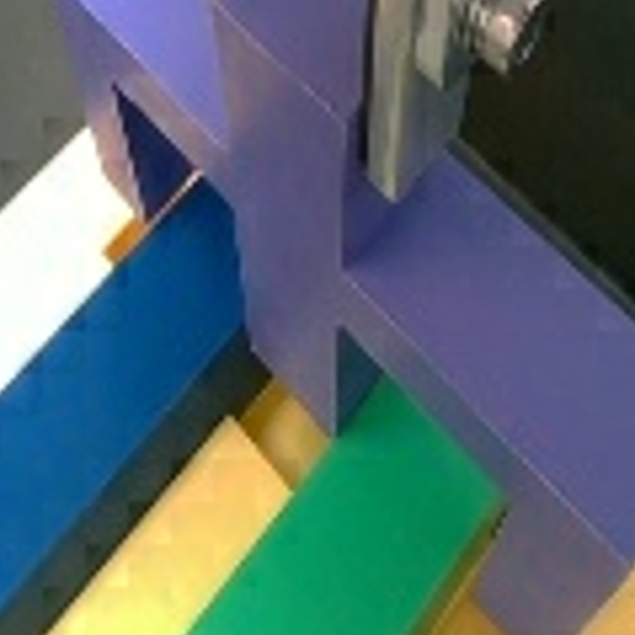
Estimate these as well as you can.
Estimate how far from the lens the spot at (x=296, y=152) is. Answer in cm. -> Approx. 15.2 centimeters.
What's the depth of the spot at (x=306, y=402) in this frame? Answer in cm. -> Approx. 21.9 centimeters.
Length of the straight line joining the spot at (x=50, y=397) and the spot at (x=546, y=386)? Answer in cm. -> Approx. 13.1 centimeters.
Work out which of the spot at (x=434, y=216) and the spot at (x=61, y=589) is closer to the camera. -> The spot at (x=434, y=216).
